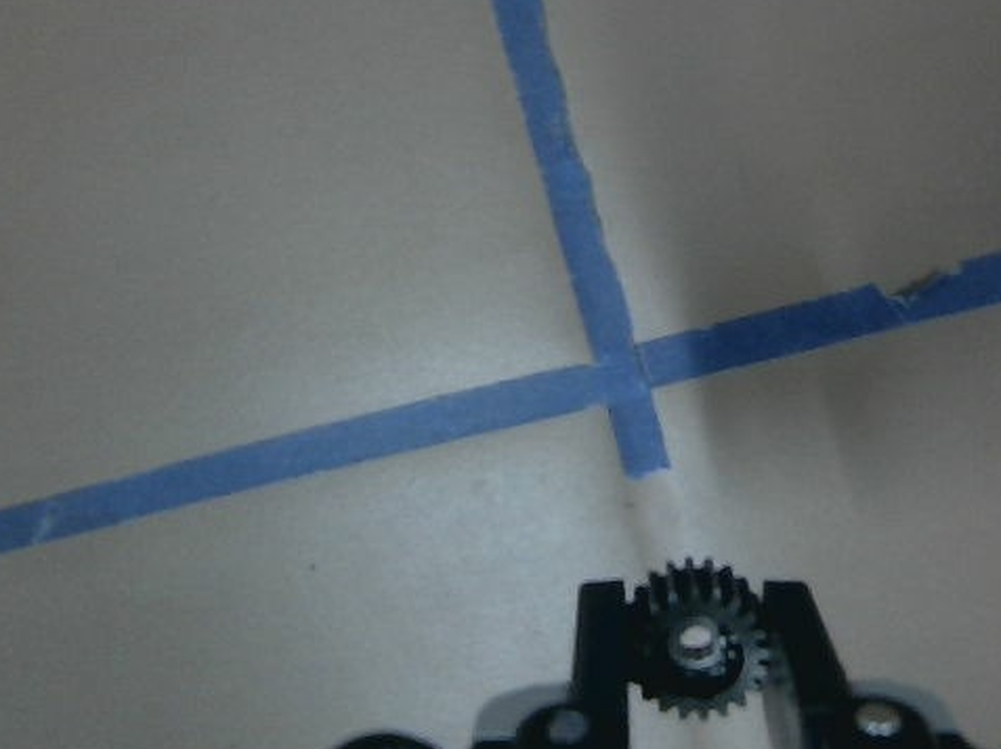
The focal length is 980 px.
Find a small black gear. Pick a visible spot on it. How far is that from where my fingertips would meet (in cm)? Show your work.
Where the fingertips would meet: at (693, 645), depth ≈ 16.0 cm
Small black gear: at (704, 653), depth ≈ 15.1 cm
Ahead = object depth − fingertip depth = 15.1 − 16.0 = -0.9 cm
Right of the fingertips ≈ 0.1 cm
Down from the fingertips ≈ -0.2 cm
Total distance = √(ahead² + right² + down²) = √((-0.9)² + 0.1² + (-0.2)²) = 0.9 cm
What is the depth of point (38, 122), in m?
0.208
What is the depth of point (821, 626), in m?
0.141
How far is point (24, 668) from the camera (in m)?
0.231
